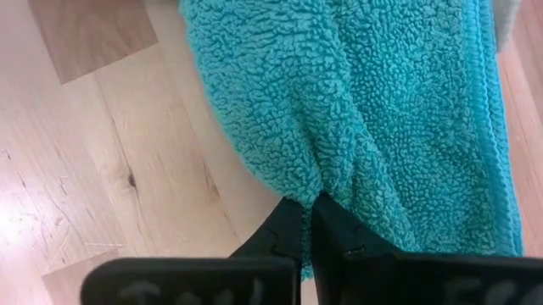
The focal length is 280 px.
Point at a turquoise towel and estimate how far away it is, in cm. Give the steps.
Position in the image: (351, 83)
Opposite edges: (223, 127), (505, 127)
Apparent size = 505 − 223 = 282 px
True size ≈ 9.5 cm
Depth = focal length × true size / apparent size = 280 × 9.5 / 282 = 9.4 cm
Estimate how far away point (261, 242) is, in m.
0.065
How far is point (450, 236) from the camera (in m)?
0.101
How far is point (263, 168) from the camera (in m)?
0.088
